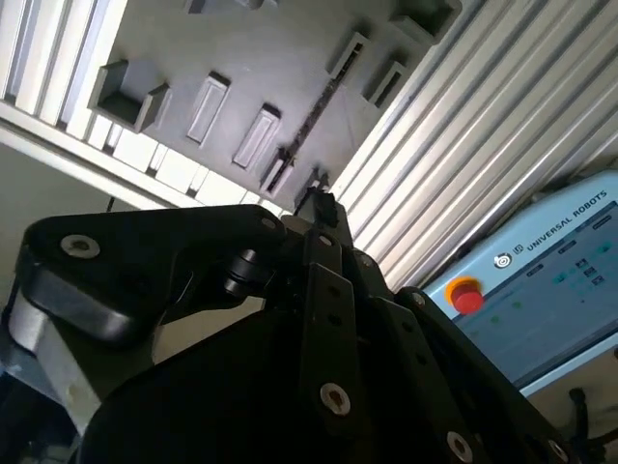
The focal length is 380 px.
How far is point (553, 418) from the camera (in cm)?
193.1
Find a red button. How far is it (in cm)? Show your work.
Position in the image: (466, 297)
Opposite edges: (458, 285), (475, 311)
Size in pixels = sqrt((475 - 458)**2 + (311 - 285)**2) = 31 px
Physical size ~ 3.0 cm
Distance = focal length * physical size / size in pixels = 380 * 3.0 / 31 = 36.8 cm
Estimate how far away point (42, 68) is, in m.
0.298
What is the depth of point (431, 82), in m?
0.315
